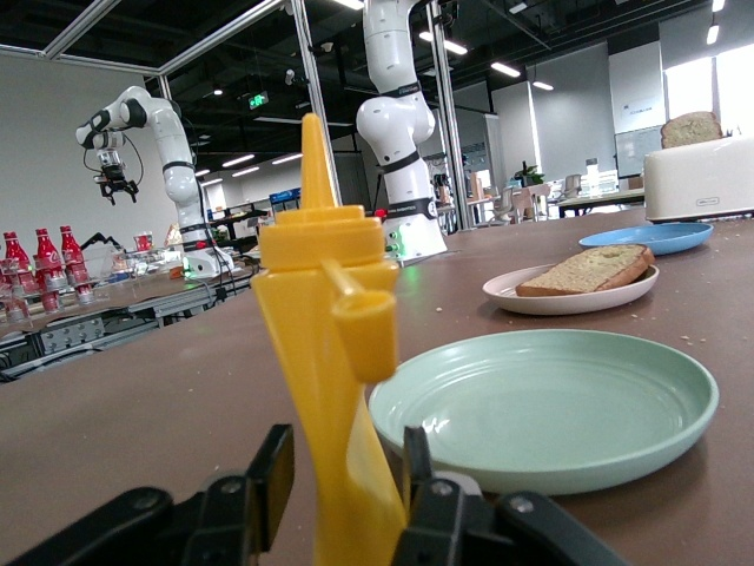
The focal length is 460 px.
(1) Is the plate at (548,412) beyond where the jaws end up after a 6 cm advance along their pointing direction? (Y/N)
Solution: Y.
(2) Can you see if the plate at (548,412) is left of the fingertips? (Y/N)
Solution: N.
